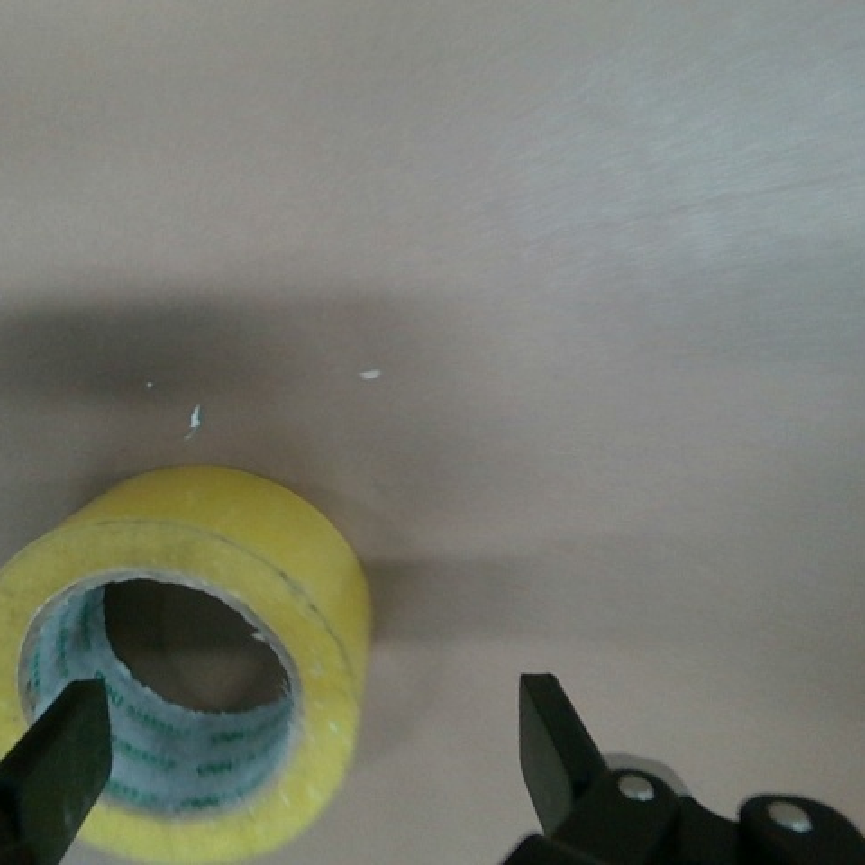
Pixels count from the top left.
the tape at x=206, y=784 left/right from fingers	1.4 inches to the left
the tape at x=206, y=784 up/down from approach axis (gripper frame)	1.9 inches down
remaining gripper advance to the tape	1.5 inches
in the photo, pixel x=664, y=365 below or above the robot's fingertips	above
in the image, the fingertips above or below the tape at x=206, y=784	above
